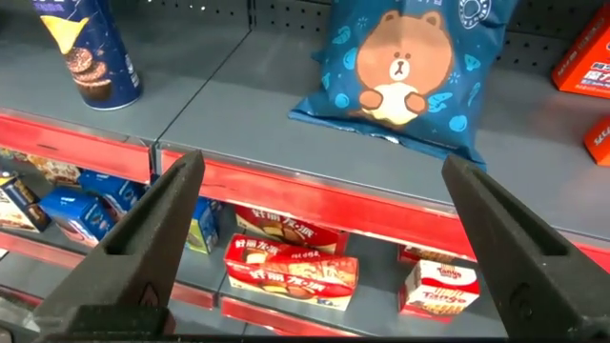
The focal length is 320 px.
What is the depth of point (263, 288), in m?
0.602
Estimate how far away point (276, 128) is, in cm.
35.2
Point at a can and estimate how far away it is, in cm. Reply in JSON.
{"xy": [91, 48], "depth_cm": 30.8}
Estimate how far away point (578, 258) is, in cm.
7.5
